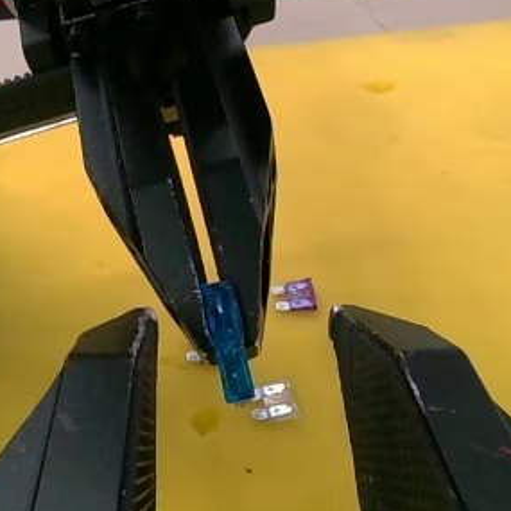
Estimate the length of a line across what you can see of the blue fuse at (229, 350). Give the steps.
True size ≈ 1.9 cm
Opposite edges: (215, 284), (241, 401)
Apparent size = √((241 - 215)² + (401 - 284)²) = 120 px
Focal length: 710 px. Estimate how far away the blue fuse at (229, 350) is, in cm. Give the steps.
Depth = focal length × true size / apparent size = 710 × 1.9 / 120 = 11.2 cm
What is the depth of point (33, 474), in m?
0.07
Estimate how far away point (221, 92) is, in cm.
13.7
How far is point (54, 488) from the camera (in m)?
0.06
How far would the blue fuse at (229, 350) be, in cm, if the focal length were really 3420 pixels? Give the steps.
Depth = focal length × true size / apparent size = 3420 × 1.9 / 120 = 54.1 cm
